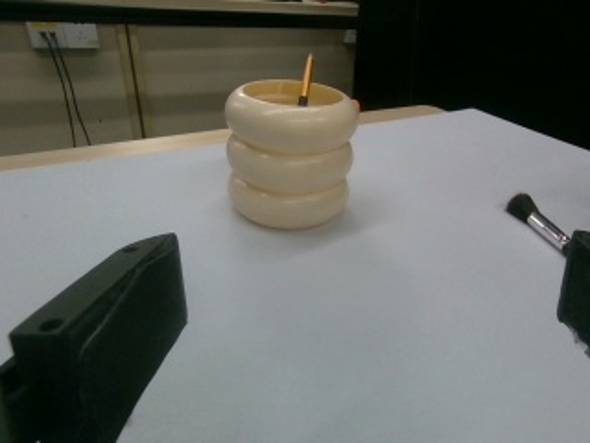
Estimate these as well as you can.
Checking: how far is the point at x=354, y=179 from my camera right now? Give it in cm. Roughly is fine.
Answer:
41 cm from the camera.
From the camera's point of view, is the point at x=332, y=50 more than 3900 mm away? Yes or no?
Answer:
No.
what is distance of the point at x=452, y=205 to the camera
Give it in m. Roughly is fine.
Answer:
I'd say 0.37 m.
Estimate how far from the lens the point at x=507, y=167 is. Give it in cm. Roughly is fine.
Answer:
About 47 cm from the camera.
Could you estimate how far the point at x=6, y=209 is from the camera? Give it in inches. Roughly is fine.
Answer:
That's 13 in.
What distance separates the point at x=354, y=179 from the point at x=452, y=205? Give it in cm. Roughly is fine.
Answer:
approx 10 cm
